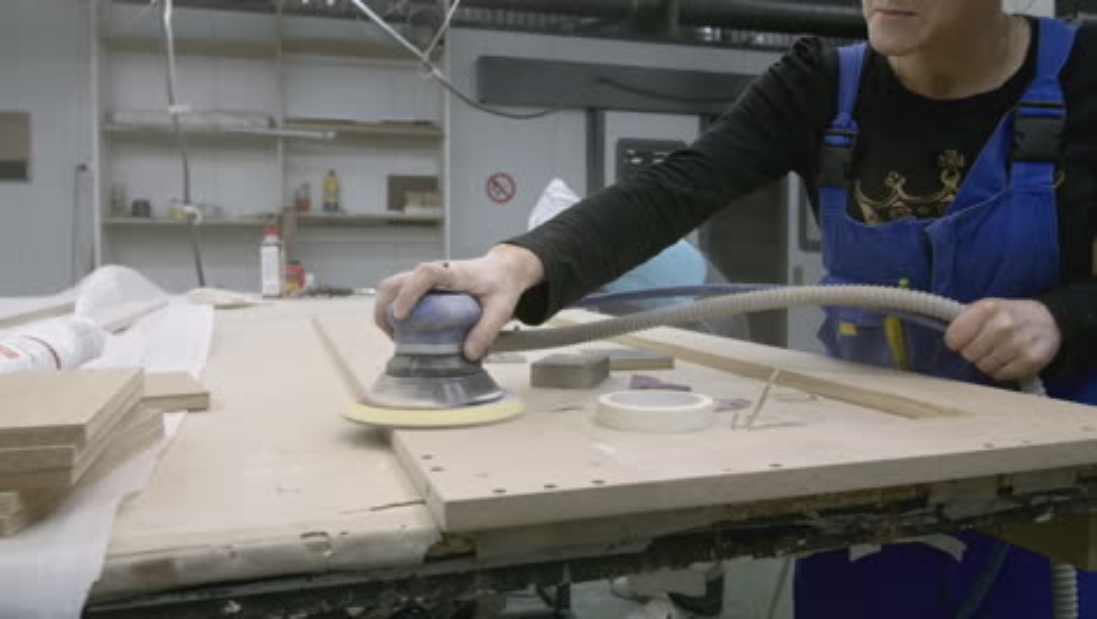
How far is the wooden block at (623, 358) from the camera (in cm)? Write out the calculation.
Edge pixels: (582, 351), (674, 366)
Physical span: about 12.5 cm
Span in the image = sqrt((674 - 582)^2 + (366 - 351)^2) = 93 px
Focal length: about 810 px
Depth = focal length * physical span / span in the image = 810 * 12.5 / 93 = 108.9 cm
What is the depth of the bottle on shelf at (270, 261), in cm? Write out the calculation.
Edge pixels: (272, 224), (272, 297)
Physical span: about 24.0 cm
Span in the image = 297 - 224 = 73 px
Depth = focal length * physical span / span in the image = 810 * 24.0 / 73 = 266.3 cm
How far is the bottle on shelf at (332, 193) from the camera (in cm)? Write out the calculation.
Edge pixels: (331, 169), (331, 212)
Physical span: about 24.3 cm
Span in the image = 212 - 169 = 43 px
Depth = focal length * physical span / span in the image = 810 * 24.3 / 43 = 457.7 cm
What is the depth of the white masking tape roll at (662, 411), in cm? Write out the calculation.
Edge pixels: (596, 409), (714, 413)
Physical span: about 10.2 cm
Span in the image = sqrt((714 - 596)^2 + (413 - 409)^2) = 118 px
Depth = focal length * physical span / span in the image = 810 * 10.2 / 118 = 70.0 cm
